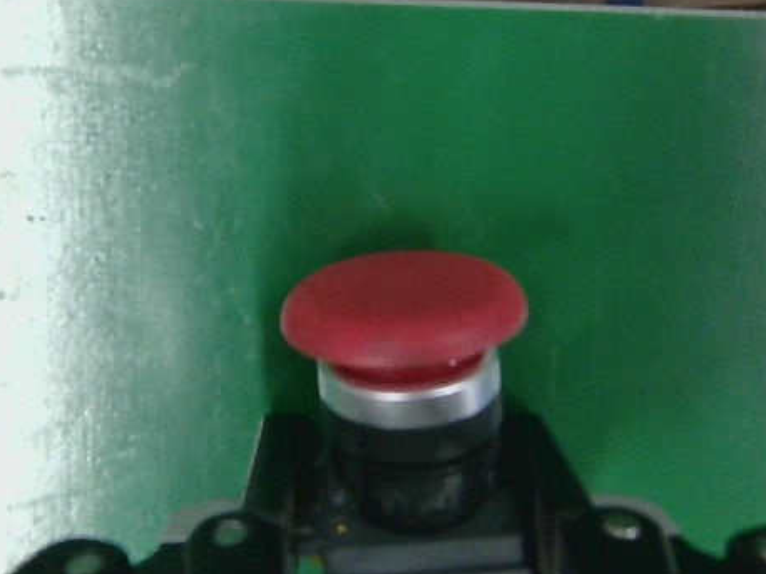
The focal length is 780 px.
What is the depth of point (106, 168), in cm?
14.6
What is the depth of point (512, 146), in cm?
14.4
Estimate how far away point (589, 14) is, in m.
0.139
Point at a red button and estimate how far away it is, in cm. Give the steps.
Location: (405, 318)
Endpoints: (281, 318), (525, 318)
Span in the image = 525 − 281 = 244 px
Real span ≈ 4.1 cm
Depth = focal length × real span ÷ span in the image = 780 × 4.1 ÷ 244 = 13.1 cm
